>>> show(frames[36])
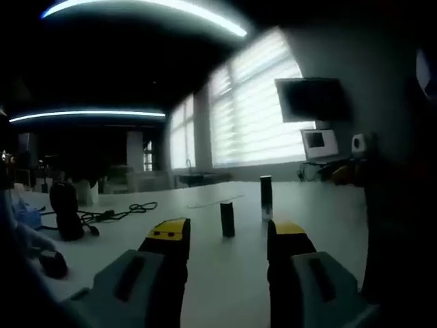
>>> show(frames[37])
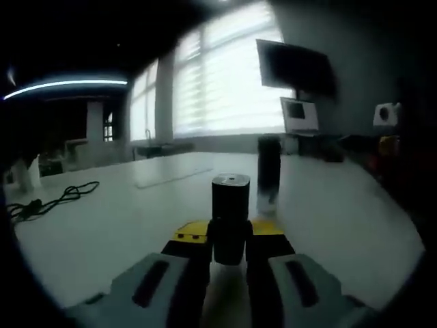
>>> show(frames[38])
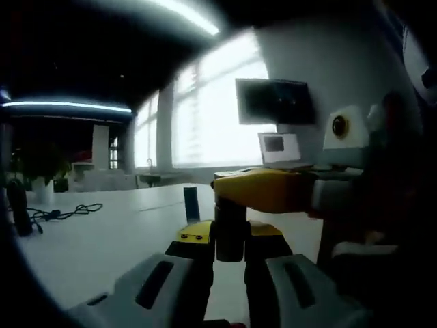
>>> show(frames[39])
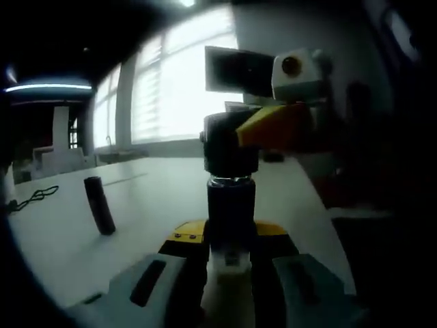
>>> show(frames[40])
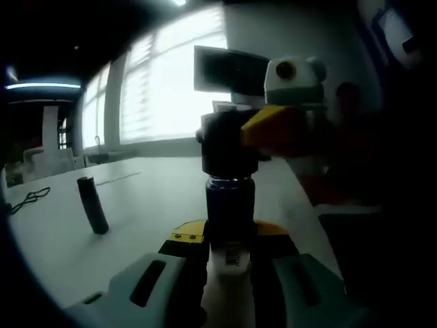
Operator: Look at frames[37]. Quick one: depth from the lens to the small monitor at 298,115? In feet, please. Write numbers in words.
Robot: Three feet.
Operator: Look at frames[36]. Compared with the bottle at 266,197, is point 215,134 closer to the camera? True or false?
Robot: False.
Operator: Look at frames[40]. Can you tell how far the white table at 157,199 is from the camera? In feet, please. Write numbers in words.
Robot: One foot.
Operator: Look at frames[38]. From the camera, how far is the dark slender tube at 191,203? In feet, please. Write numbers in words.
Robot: One foot.
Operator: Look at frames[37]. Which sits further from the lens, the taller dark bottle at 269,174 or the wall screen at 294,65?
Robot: The wall screen.
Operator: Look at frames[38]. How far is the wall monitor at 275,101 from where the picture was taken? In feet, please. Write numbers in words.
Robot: Three feet.
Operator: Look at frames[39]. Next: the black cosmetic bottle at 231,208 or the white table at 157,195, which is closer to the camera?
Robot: The black cosmetic bottle.
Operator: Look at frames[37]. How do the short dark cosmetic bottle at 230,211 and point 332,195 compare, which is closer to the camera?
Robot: The short dark cosmetic bottle at 230,211.
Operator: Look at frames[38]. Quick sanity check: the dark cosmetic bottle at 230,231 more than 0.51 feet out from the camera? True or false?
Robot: False.
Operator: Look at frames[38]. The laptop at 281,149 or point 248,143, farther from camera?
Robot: Point 248,143.
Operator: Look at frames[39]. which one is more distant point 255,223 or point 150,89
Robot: Point 150,89.
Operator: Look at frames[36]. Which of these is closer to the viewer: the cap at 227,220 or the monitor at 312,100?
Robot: The cap.
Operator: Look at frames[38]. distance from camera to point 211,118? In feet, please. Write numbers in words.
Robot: Six feet.
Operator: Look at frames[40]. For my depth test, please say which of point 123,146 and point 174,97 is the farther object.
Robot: Point 123,146.
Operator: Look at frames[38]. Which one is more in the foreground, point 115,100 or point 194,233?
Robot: Point 194,233.
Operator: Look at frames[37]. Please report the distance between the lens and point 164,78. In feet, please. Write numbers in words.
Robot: Seven feet.
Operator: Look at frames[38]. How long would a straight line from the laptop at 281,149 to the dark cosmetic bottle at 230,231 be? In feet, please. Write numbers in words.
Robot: Three feet.
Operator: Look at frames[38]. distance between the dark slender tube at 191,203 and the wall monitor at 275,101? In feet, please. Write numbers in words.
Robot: Three feet.
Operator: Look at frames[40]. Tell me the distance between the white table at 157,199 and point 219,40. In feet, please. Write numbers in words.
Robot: Five feet.
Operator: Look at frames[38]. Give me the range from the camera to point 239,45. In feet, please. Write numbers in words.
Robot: Five feet.
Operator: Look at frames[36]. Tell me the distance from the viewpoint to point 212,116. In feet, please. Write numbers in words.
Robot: Eight feet.
